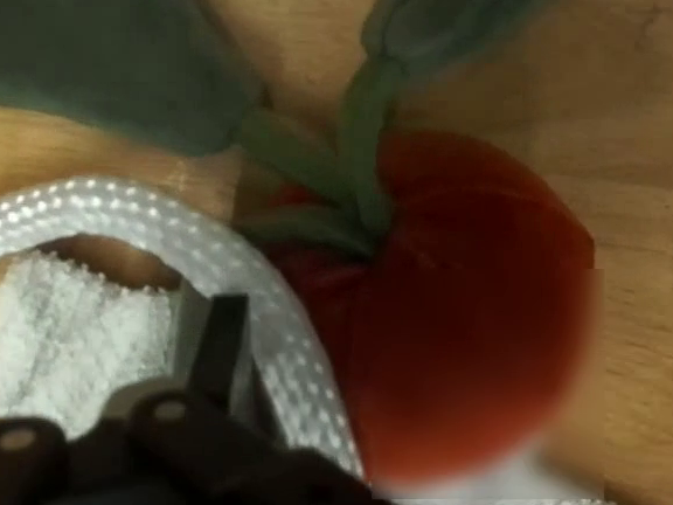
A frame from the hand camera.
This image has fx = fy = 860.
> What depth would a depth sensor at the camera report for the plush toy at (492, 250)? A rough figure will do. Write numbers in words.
Eighteen centimetres
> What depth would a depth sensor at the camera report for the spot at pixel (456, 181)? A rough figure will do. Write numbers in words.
Nineteen centimetres
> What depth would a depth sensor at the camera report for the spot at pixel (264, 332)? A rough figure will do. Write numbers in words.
Eighteen centimetres
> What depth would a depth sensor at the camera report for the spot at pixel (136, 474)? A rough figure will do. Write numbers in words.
Eleven centimetres
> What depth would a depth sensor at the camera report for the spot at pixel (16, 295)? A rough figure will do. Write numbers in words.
Twenty-two centimetres
